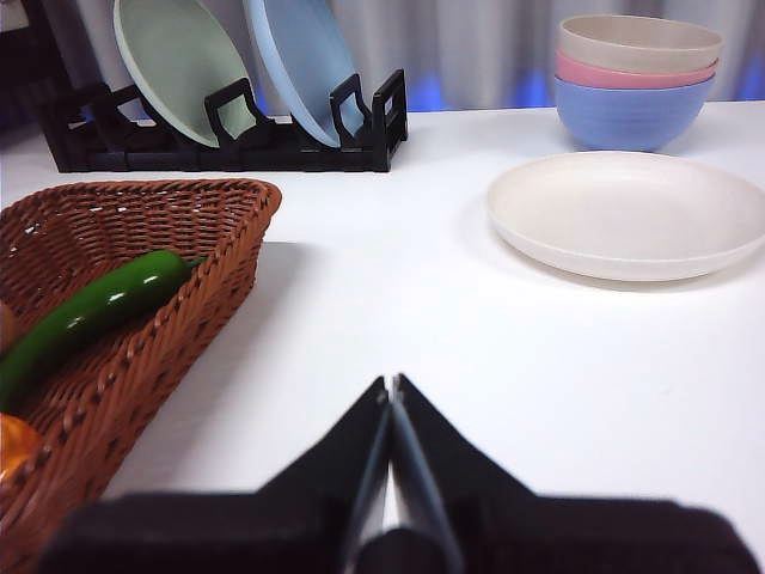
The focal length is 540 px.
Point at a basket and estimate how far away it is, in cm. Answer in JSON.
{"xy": [167, 311], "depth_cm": 26.0}
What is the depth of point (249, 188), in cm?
38.5
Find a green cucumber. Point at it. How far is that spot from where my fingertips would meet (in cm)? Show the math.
Where the fingertips would meet: pixel (391, 389), depth ≈ 13.4 cm
Green cucumber: pixel (90, 311), depth ≈ 31.1 cm
Ahead = object depth - fingertip depth = 31.1 - 13.4 = 17.7 cm
Right of the fingertips ≈ -17.3 cm
Down from the fingertips ≈ -1.1 cm
Total distance = sqrt(ahead^2 + right^2 + down^2) = sqrt(17.7^2 + (-17.3)^2 + (-1.1)^2) = 24.8 cm
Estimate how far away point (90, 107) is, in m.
0.634
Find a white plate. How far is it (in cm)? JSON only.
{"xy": [628, 213], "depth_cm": 43.8}
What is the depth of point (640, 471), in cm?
23.8
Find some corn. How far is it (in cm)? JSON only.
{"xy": [12, 445], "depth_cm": 22.5}
